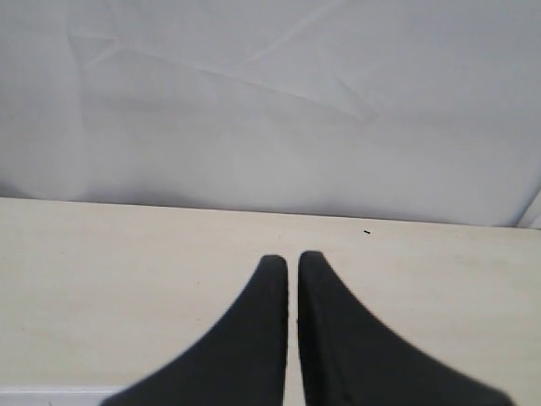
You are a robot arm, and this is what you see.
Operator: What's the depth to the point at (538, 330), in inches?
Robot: 16.7 inches
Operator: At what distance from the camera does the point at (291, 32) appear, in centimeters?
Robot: 39.8 centimeters
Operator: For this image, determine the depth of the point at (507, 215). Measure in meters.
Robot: 0.527 meters
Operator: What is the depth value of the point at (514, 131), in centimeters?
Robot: 45.4 centimeters
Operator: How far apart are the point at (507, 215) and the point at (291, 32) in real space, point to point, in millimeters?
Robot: 328 millimeters
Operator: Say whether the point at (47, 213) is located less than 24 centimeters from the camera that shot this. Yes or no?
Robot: No
